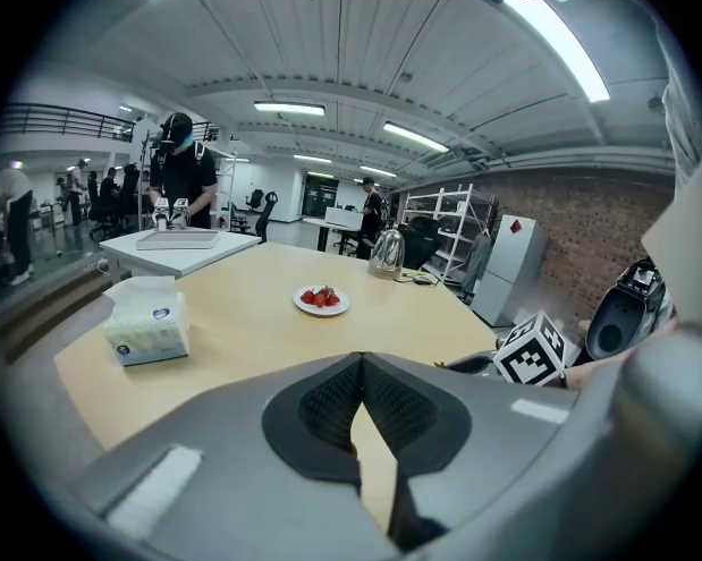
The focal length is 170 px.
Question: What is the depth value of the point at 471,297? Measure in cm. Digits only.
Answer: 257.6

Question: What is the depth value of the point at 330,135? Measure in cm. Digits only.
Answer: 325.8

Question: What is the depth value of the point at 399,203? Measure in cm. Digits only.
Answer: 457.4

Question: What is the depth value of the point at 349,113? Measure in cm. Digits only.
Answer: 233.8

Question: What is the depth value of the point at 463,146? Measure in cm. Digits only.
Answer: 239.3

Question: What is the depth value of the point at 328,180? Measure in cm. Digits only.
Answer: 439.2

